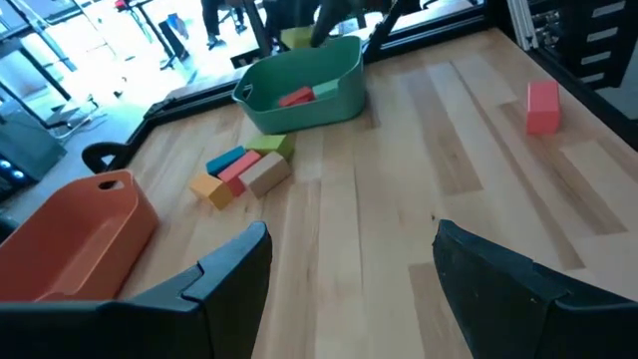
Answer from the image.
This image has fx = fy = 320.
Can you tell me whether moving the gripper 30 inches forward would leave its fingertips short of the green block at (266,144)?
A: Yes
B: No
B
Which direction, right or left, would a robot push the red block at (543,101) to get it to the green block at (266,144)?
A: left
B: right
A
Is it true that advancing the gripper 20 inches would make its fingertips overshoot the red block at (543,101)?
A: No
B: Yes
B
